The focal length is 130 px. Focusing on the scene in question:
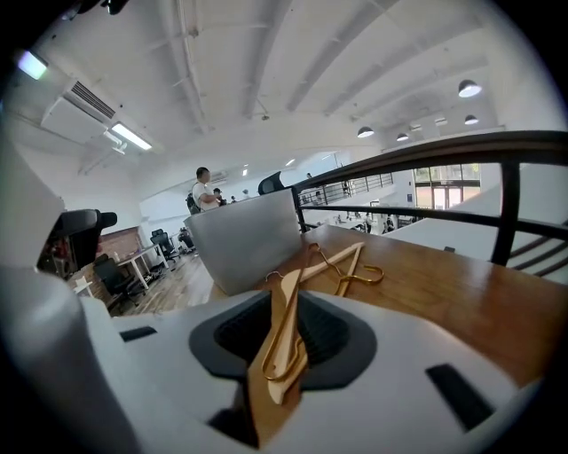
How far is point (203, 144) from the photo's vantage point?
10.379ft

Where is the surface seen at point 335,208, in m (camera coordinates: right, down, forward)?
(0.340, -0.102, 0.851)

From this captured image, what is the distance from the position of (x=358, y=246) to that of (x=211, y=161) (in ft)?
13.736

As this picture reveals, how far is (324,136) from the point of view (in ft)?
14.045

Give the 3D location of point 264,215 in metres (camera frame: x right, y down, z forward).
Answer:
(-0.054, -0.024, 0.379)

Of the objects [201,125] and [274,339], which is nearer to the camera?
[274,339]

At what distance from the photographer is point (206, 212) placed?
266 millimetres

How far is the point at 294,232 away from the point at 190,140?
4416 mm

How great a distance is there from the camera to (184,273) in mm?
2382

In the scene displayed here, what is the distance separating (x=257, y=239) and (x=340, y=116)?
244.60 inches

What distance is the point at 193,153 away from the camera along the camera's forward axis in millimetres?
3116

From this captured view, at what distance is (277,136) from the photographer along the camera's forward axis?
3815mm

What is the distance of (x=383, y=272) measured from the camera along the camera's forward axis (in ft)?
0.841

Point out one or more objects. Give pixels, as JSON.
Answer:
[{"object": "wooden hanger", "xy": [289, 285]}]

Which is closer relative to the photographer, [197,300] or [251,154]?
[197,300]

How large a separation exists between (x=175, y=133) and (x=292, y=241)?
4252mm

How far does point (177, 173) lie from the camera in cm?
307.3

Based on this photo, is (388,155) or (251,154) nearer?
(388,155)
